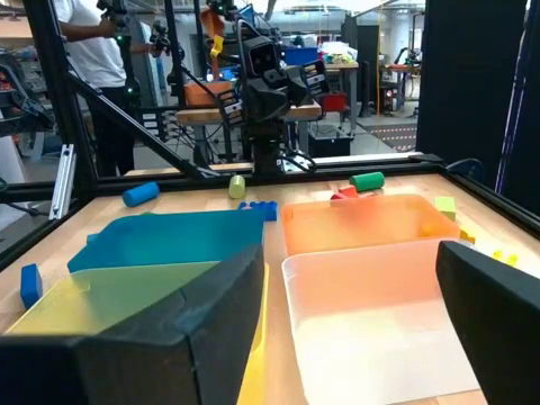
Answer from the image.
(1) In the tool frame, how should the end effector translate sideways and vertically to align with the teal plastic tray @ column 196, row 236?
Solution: 15.7 centimetres to the left; 14.6 centimetres down.
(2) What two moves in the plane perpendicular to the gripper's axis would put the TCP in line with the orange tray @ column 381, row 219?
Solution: 8.4 centimetres to the right; 14.1 centimetres down.
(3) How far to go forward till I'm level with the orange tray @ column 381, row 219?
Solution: 36.4 centimetres.
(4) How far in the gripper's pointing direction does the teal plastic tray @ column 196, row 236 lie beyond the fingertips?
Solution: 32.1 centimetres.
